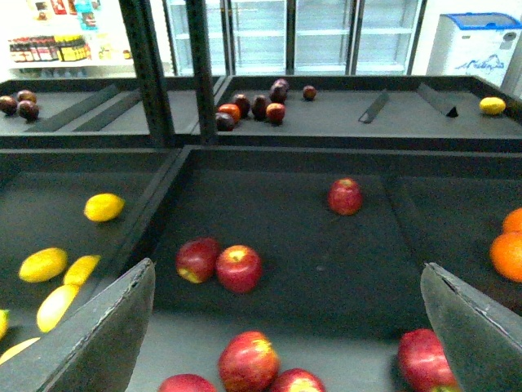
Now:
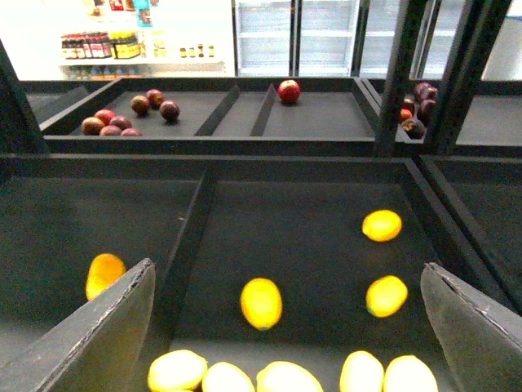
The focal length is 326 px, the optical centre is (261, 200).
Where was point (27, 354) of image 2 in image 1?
on the gripper
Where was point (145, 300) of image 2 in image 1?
on the gripper
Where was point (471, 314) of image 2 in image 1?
on the gripper
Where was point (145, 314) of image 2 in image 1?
on the gripper
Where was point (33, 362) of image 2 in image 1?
on the gripper
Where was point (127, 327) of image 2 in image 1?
on the gripper
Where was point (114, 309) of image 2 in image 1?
on the gripper
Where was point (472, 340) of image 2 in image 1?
on the gripper
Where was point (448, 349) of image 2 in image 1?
on the gripper
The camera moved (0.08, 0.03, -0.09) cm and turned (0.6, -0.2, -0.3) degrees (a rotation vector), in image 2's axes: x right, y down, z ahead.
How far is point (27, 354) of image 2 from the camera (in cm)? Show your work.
Same point in image 1: it moves with the camera, so can't triangulate
Estimated depth ≈ 6.3 cm
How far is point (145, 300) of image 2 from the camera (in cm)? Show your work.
Same point in image 1: it moves with the camera, so can't triangulate
Estimated depth ≈ 9.2 cm
